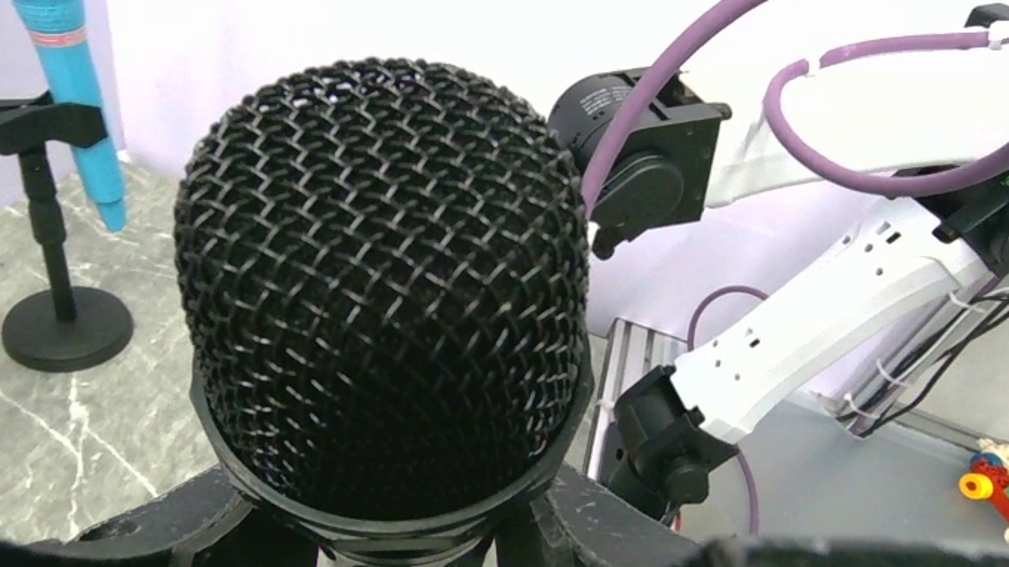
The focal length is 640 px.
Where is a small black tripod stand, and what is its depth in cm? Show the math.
Pixel: (68, 323)
Edge pixels: (36, 98), (72, 371)
Size in pixels = √((72 − 36)² + (371 − 98)²) = 275 px
Real size ≈ 23.4 cm
Depth = focal length × real size / size in pixels = 640 × 23.4 / 275 = 54.5 cm
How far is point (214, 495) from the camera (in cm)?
9.1
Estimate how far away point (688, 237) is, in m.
0.72
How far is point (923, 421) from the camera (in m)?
0.78
